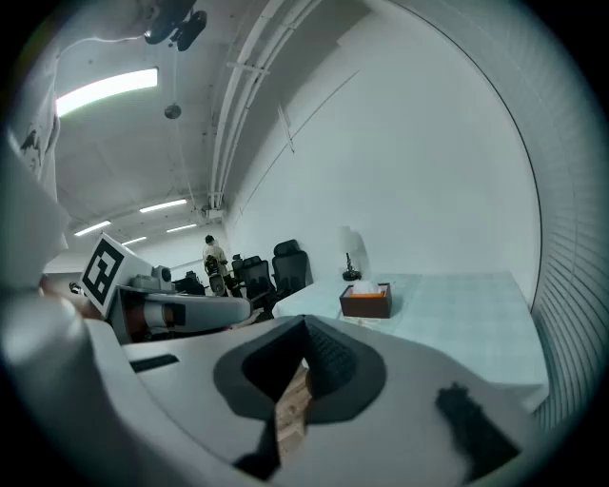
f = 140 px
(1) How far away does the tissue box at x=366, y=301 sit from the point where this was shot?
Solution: 20.2 in
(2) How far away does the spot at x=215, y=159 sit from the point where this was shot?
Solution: 74.9 in
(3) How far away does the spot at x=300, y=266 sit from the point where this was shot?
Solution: 61.3 in
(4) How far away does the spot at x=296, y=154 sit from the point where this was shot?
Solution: 50.9 in
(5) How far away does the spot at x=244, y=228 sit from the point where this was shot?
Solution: 127.2 in
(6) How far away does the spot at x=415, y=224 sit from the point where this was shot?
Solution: 26.4 in
